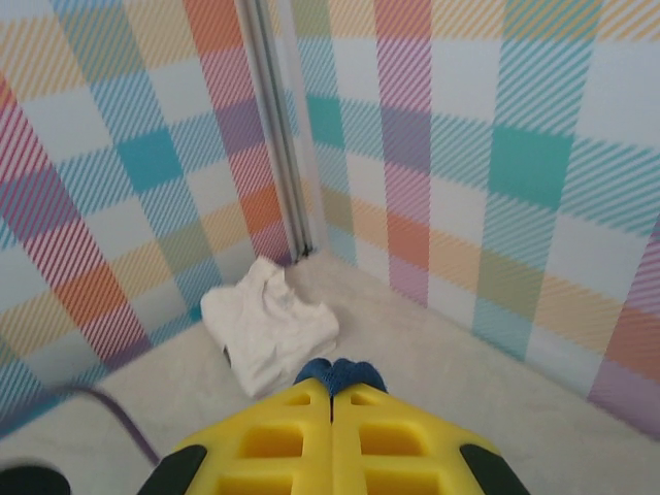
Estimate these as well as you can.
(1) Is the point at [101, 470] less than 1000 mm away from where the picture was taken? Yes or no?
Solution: yes
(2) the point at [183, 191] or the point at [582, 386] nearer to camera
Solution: Of the point at [183, 191] and the point at [582, 386], the camera is closer to the point at [582, 386].
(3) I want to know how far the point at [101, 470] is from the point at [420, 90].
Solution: A straight line from the point at [101, 470] to the point at [420, 90] would be 656 mm long.
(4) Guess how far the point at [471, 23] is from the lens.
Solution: The range from the camera to the point at [471, 23] is 427 mm.
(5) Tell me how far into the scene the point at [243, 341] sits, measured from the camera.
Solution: The point at [243, 341] lies at roughly 645 mm from the camera.
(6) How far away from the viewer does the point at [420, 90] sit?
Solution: The camera is separated from the point at [420, 90] by 514 mm.
